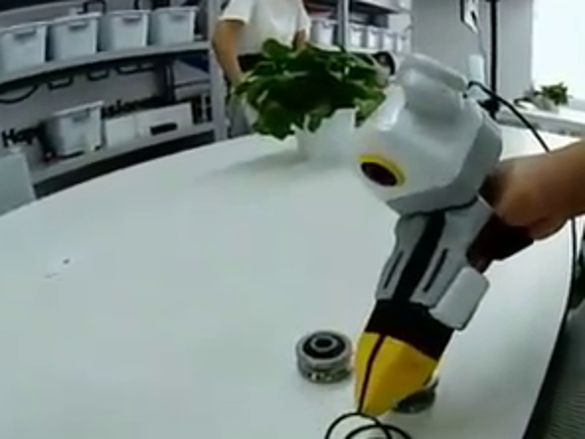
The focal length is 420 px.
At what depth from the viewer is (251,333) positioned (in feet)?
1.15

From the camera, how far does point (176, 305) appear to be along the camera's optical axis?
41.2 centimetres

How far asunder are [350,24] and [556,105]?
7.763 ft

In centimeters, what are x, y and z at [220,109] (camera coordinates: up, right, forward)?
(72.6, -48.6, 267.2)

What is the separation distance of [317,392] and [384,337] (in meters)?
0.08

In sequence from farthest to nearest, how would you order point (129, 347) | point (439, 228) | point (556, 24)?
point (556, 24) > point (129, 347) > point (439, 228)

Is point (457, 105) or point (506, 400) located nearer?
point (457, 105)

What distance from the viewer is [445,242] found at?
21.8cm

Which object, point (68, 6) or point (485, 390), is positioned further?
point (68, 6)

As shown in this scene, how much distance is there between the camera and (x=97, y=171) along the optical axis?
250.4 cm

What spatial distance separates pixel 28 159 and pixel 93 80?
26.24 inches

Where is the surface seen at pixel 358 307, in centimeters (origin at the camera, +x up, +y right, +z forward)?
(-8.0, 6.0, 37.4)

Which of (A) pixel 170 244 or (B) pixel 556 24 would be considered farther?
(B) pixel 556 24

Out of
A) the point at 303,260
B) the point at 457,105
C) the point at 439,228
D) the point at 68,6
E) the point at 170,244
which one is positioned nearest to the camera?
the point at 457,105

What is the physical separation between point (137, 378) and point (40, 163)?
246.7 cm

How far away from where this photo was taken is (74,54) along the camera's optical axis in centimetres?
193.2

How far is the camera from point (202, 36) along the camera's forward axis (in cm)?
267.2

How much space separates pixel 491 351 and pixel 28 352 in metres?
0.44

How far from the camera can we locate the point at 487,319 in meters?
0.34

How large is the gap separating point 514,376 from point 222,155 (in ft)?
3.60

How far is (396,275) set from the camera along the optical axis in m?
0.25

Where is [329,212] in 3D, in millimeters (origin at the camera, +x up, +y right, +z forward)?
(11, 55, 639)

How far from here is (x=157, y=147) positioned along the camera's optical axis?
2782 mm
